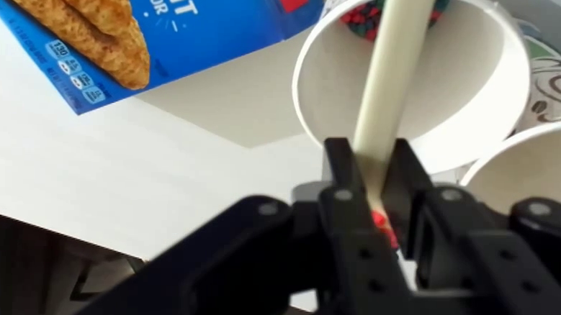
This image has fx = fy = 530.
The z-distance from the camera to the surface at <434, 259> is 125 mm.
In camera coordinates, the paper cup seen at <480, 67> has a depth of 233 mm.
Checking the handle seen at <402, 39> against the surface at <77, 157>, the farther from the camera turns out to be the surface at <77, 157>.
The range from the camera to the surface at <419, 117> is 250 mm.
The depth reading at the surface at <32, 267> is 1404 mm.
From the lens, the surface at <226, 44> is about 279 mm away.
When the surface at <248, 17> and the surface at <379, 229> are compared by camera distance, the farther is the surface at <248, 17>.
